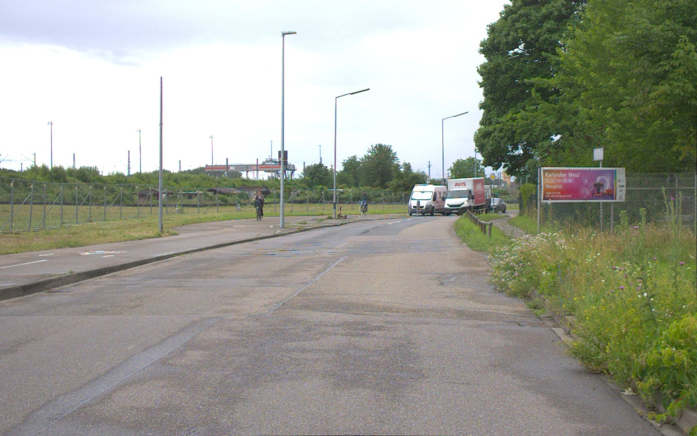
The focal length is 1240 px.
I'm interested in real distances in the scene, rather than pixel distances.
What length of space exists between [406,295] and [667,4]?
545 inches

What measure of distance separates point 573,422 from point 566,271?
7.79 m

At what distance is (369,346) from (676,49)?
18.2 m

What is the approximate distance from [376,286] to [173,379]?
9959 millimetres

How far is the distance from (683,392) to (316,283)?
38.9 feet

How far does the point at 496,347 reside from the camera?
1221cm

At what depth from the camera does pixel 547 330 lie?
13.8 meters

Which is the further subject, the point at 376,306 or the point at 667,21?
the point at 667,21

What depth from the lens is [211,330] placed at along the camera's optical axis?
13.2 metres

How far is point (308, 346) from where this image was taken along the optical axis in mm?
11962

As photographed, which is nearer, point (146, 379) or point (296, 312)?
point (146, 379)

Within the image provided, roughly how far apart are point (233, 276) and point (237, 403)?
13.1 m

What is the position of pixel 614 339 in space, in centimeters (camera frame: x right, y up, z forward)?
(226, -106, 1049)

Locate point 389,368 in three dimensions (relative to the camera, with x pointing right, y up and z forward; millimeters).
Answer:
(370, -1326, 10724)

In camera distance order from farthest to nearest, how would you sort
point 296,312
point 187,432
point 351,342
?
point 296,312, point 351,342, point 187,432

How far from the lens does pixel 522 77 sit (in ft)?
221

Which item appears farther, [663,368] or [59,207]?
[59,207]

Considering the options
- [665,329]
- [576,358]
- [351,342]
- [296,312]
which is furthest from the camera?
[296,312]

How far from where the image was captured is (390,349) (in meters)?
11.8

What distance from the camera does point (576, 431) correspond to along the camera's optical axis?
7996 millimetres

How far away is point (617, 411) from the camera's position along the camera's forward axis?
8976 mm

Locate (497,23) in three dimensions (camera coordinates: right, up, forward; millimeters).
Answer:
(8391, 10505, 69070)

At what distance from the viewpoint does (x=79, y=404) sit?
8702 millimetres
